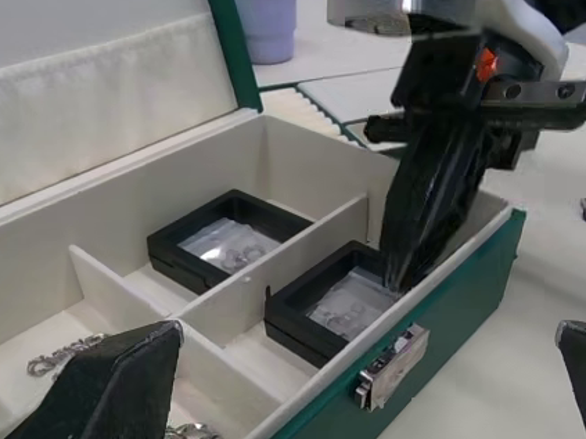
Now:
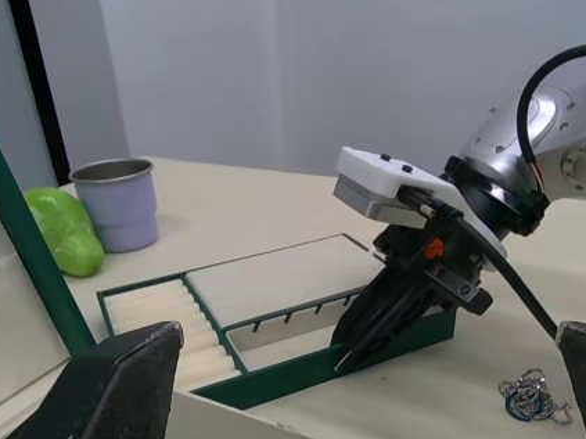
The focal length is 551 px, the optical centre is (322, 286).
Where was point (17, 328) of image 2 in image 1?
[206, 74]
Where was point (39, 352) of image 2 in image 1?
[219, 98]
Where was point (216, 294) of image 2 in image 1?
[347, 98]
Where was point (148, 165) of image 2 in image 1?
out of view
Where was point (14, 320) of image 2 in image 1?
[205, 66]
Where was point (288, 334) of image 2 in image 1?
hidden
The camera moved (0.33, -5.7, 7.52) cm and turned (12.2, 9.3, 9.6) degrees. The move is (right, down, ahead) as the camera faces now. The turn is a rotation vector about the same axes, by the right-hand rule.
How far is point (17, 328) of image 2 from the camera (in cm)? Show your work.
In image 1: (206, 74)
Lens distortion: small
With the camera's turn undone = (206, 74) rotated by (-12.2, -9.3, -9.6) degrees = (93, 222)
Parallax in y = 222 - 328 = -106 px
Pixels from centre = 222 - 286 = -64 px
Depth = (focal length * move down - pixels from centre * move ahead) / parallax = (551 * (-5.7) - (-64) * 7.52) / (-106) = (-3140.7 - (-481.28)) / (-106) = -2659.42 / (-106) = 25.1 cm
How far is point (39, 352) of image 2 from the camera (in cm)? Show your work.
In image 1: (219, 98)
Lens distortion: small
With the camera's turn undone = (219, 98) rotated by (-12.2, -9.3, -9.6) degrees = (109, 243)
Parallax in y = 243 - 352 = -109 px
Pixels from centre = 243 - 286 = -43 px
Depth = (focal length * move down - pixels from centre * move ahead) / parallax = (551 * (-5.7) - (-43) * 7.52) / (-109) = (-3140.7 - (-323.36)) / (-109) = -2817.34 / (-109) = 25.8 cm
